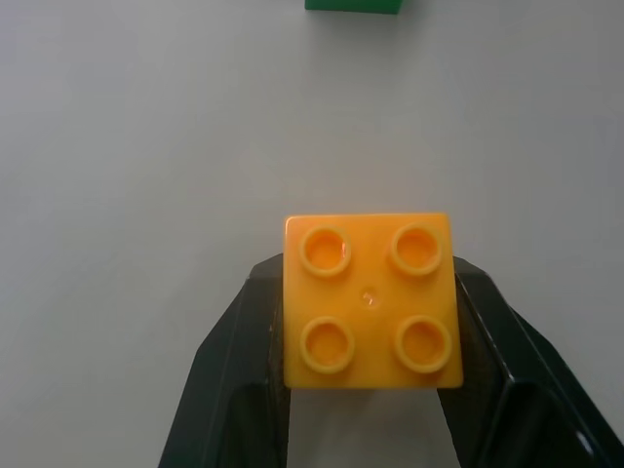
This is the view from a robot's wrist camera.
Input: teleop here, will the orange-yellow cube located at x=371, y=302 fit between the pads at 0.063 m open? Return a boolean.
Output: true
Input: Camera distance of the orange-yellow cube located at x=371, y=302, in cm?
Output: The orange-yellow cube located at x=371, y=302 sits 7.3 cm from the camera.
